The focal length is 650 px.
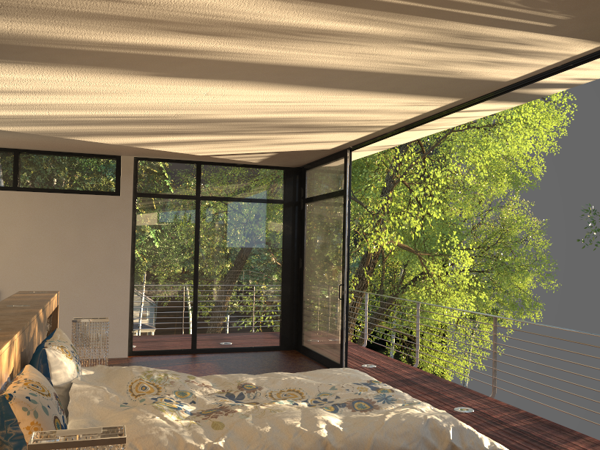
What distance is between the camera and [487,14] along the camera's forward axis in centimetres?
247

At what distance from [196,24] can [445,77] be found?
72.6 inches

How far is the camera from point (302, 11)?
2.22 meters

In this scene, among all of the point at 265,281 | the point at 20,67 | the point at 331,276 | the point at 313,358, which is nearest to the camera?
the point at 20,67

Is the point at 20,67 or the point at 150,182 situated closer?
the point at 20,67

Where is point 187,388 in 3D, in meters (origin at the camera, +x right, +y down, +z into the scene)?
(-0.59, 0.86, 3.46)

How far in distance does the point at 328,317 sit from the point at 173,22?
18.7 ft

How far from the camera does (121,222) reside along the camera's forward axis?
26.8ft

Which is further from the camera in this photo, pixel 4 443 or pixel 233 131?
pixel 233 131

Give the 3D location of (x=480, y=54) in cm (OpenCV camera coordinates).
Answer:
(90, -85, 316)

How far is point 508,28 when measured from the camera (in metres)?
2.71

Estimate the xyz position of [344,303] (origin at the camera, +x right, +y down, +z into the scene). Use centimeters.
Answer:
(49, 86, 706)

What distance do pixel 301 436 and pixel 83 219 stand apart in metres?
5.97

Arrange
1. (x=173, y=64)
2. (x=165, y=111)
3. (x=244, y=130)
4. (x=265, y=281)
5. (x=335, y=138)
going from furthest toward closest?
(x=265, y=281)
(x=335, y=138)
(x=244, y=130)
(x=165, y=111)
(x=173, y=64)

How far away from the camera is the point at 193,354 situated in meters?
8.42

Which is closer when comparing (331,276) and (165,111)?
(165,111)

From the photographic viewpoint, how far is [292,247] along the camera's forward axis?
887 centimetres

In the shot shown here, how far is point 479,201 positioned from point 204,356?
14.6 metres

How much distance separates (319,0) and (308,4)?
4 centimetres

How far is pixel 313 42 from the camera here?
2.62m

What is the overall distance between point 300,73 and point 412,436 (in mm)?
1775

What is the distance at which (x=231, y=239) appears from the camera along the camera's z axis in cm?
865

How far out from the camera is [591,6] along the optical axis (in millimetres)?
2502
